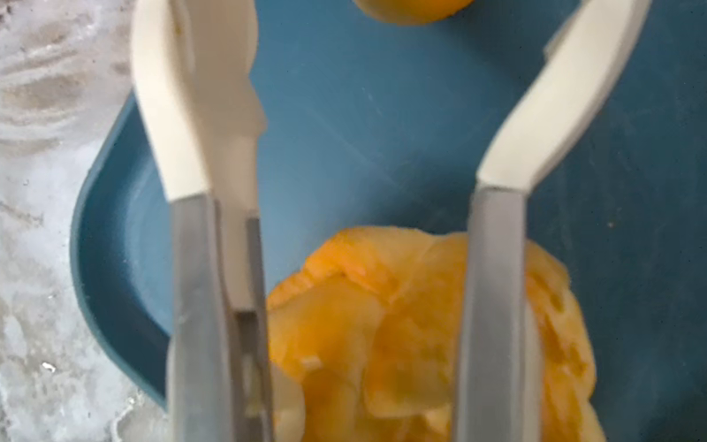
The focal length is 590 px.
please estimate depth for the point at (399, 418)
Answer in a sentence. The point at (399, 418) has a depth from the camera of 116 millimetres.
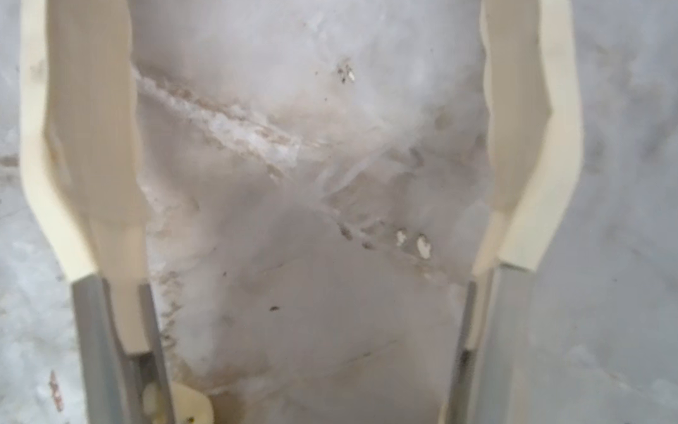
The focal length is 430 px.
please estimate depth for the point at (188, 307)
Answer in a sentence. The point at (188, 307) has a depth from the camera of 104 millimetres.
